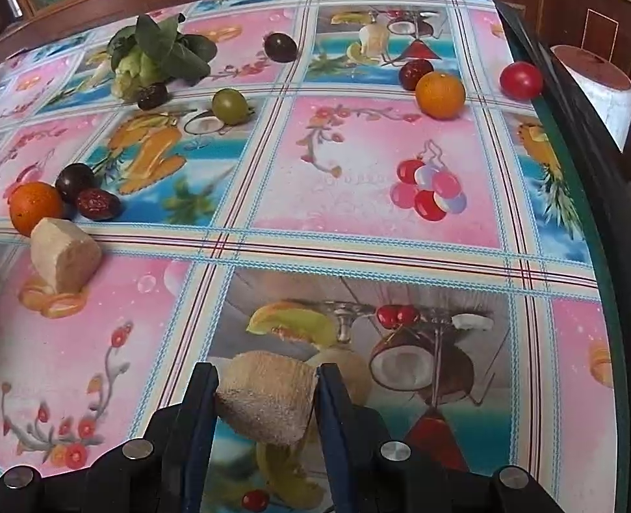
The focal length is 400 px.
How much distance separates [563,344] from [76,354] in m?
0.217

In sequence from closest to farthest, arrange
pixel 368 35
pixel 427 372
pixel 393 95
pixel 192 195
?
1. pixel 427 372
2. pixel 192 195
3. pixel 393 95
4. pixel 368 35

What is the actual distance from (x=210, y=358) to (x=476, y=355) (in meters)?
0.107

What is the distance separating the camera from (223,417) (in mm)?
107

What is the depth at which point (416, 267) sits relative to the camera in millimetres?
173

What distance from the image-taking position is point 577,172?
0.670ft

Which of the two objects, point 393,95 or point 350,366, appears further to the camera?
point 393,95

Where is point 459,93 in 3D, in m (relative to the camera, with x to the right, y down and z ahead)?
(0.092, -0.100, 0.224)

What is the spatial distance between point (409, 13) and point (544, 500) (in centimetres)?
37.4

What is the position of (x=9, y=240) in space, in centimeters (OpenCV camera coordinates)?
(-20.3, -1.3, 21.0)

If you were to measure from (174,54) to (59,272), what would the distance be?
21.0 centimetres

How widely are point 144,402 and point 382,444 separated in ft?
0.357

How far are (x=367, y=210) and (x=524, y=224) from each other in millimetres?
82

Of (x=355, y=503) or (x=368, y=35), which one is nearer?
(x=355, y=503)

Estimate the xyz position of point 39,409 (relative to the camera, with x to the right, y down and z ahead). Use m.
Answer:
(-0.124, 0.070, 0.140)

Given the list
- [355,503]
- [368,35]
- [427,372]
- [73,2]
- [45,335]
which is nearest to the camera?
[355,503]

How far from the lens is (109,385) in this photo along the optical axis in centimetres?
14.8

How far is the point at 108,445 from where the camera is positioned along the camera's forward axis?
0.131 meters

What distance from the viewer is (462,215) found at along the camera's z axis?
0.189m

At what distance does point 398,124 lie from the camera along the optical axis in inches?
9.43

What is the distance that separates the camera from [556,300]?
0.156 metres

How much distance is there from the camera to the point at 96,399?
0.144 m

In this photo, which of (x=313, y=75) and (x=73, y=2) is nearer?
(x=313, y=75)
